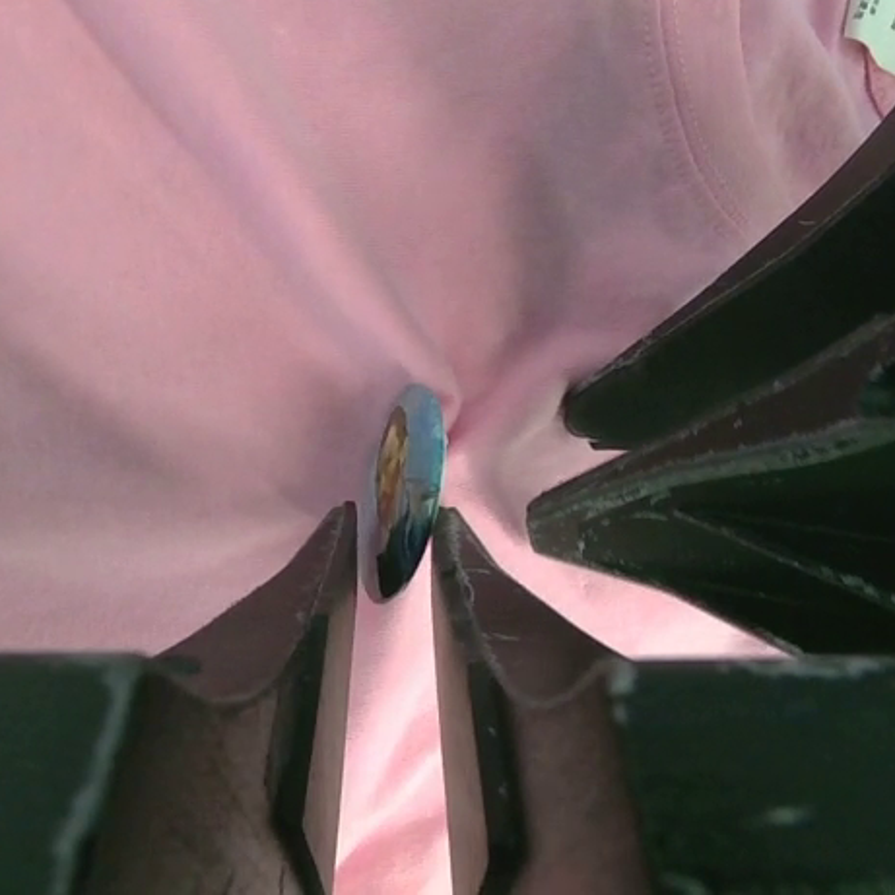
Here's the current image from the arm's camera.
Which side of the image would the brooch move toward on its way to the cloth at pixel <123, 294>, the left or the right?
left
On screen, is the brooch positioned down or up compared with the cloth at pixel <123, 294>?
down
